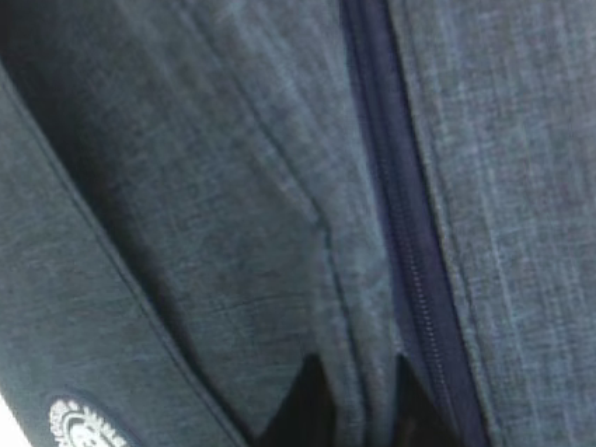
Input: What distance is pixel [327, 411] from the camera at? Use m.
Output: Close to 0.098 metres.
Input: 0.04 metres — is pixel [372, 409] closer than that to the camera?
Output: No.
